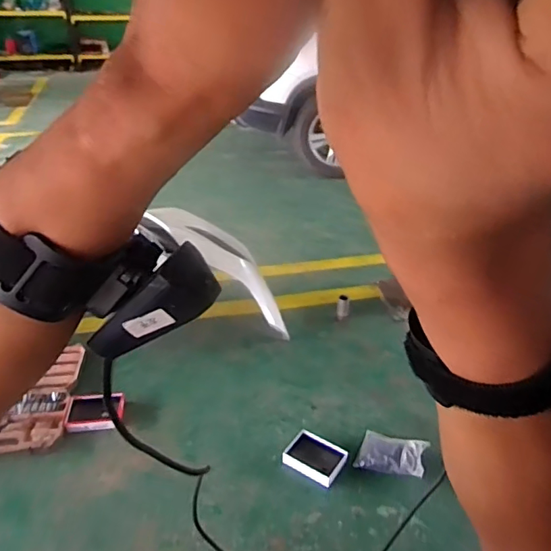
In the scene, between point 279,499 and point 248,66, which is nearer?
point 248,66

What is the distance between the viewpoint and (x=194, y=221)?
8.715 feet

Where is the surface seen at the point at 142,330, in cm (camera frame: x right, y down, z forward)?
(-6.4, 2.7, 25.2)

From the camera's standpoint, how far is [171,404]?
197.8 cm

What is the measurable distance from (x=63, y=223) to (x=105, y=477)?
1.72 meters

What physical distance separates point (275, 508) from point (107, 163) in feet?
5.48

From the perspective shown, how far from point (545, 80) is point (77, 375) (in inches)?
88.21

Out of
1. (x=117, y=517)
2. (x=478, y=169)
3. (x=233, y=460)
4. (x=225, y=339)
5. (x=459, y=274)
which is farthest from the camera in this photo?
(x=225, y=339)

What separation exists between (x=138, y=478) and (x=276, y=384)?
0.68 metres

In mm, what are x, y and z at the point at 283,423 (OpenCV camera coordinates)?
(31, 583, 2021)

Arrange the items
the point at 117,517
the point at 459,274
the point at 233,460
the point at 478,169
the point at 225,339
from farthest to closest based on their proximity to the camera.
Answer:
the point at 225,339 > the point at 233,460 > the point at 117,517 > the point at 459,274 > the point at 478,169

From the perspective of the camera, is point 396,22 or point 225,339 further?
point 225,339

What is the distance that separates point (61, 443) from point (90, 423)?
11.7cm

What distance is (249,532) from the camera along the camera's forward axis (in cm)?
160.4

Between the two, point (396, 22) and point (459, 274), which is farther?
point (459, 274)

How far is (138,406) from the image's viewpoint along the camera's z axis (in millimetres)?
2009

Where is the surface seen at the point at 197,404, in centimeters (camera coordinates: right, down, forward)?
(-29.4, 48.7, 194.8)

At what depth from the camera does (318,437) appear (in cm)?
187.2

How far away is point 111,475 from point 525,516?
170.5 centimetres

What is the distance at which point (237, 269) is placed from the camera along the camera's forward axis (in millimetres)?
2415

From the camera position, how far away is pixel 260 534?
159.7 centimetres

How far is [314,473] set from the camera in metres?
1.76

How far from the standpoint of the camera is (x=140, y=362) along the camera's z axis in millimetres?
2374
